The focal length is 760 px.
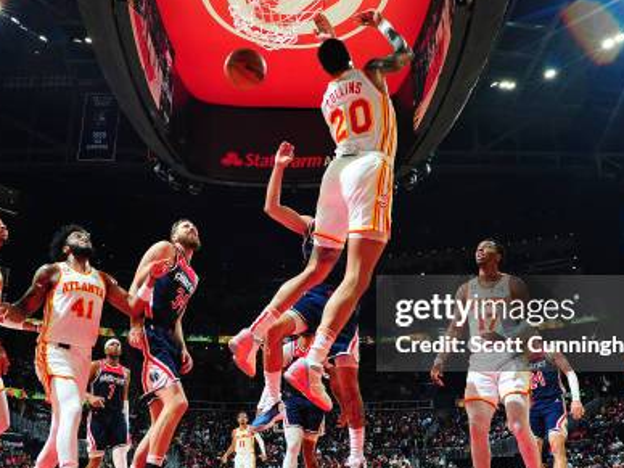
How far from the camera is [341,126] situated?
408 centimetres

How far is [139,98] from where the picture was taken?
453 centimetres

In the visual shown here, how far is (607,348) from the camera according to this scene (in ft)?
94.4

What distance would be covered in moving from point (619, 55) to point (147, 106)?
18.0 m

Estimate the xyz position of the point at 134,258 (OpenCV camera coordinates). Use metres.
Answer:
(-7.14, 0.97, 30.36)

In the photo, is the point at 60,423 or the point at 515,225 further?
the point at 515,225

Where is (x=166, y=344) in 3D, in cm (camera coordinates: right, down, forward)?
(-102, 77, 531)

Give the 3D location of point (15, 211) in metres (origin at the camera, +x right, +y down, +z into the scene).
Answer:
(-9.74, -0.74, 24.64)

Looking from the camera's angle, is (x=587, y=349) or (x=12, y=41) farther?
(x=587, y=349)

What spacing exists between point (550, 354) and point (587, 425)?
19753 millimetres

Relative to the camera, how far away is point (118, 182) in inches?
1050

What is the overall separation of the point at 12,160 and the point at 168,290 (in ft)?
62.7

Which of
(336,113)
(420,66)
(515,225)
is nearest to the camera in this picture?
(336,113)

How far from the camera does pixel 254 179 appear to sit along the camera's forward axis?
5.49 metres

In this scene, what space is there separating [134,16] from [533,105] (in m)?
19.3

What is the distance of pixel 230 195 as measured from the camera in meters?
28.6

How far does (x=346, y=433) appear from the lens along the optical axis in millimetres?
28070

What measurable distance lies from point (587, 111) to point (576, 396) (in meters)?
17.9

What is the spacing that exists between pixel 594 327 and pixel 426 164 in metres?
27.9

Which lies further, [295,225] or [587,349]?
[587,349]

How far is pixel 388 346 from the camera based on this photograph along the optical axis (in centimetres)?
3440

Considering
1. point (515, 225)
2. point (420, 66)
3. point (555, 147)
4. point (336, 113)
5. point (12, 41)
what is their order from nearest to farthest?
point (336, 113), point (420, 66), point (12, 41), point (555, 147), point (515, 225)

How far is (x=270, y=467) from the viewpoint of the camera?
22994 millimetres
